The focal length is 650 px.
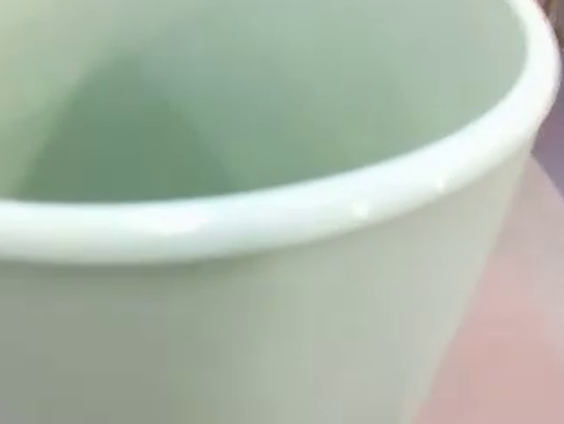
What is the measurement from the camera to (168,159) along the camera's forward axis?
125mm

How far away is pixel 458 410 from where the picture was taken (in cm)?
47.6

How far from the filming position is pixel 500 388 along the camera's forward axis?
49.1 centimetres

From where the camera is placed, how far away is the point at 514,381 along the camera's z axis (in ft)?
1.632

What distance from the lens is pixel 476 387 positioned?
49.1 centimetres
